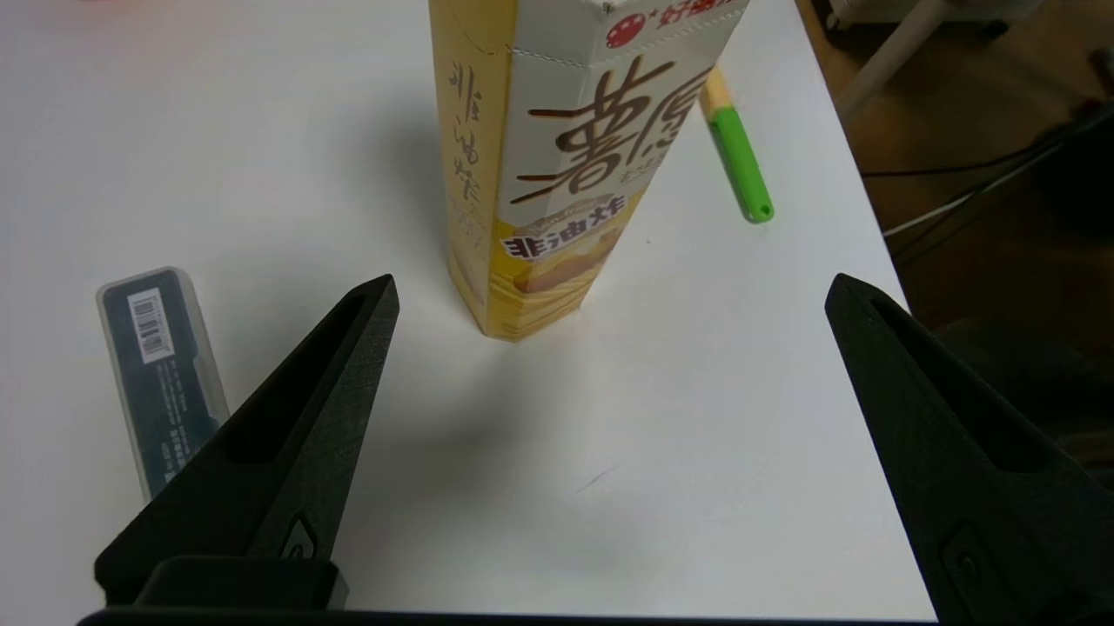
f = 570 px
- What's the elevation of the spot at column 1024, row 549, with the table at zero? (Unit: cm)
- 21.4 centimetres
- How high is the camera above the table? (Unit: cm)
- 27.8 centimetres
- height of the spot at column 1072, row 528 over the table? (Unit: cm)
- 21.5 centimetres
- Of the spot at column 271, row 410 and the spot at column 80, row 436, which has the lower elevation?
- The spot at column 80, row 436
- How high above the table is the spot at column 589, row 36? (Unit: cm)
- 20.3 centimetres
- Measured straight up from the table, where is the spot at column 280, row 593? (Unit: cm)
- 20.7 centimetres
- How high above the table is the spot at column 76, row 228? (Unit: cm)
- 0.0 centimetres
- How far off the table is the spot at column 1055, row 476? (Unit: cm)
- 21.1 centimetres
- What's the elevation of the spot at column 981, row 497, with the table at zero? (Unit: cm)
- 20.8 centimetres
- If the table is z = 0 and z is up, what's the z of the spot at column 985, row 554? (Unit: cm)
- 20.7 centimetres
